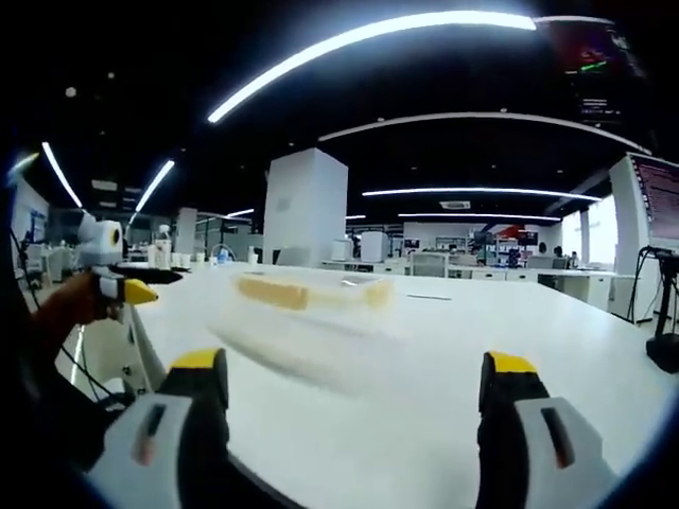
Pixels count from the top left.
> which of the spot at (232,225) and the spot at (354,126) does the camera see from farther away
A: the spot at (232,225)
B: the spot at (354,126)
A
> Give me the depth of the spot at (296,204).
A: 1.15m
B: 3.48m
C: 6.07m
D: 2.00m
B
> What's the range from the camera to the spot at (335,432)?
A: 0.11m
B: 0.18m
A
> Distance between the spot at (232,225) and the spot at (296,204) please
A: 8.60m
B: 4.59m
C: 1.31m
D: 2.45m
D
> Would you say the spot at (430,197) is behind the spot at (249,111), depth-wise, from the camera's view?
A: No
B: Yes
B
